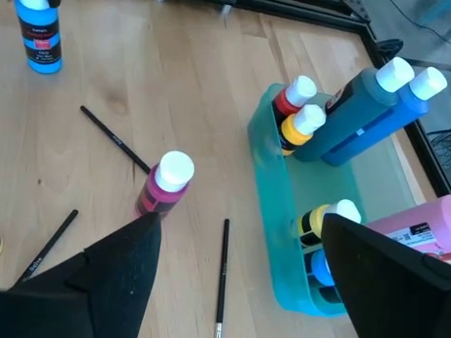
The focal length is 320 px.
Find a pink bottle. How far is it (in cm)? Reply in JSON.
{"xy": [437, 227], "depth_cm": 28.1}
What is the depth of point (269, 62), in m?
0.489
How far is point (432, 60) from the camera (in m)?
2.627
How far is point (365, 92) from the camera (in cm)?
31.9
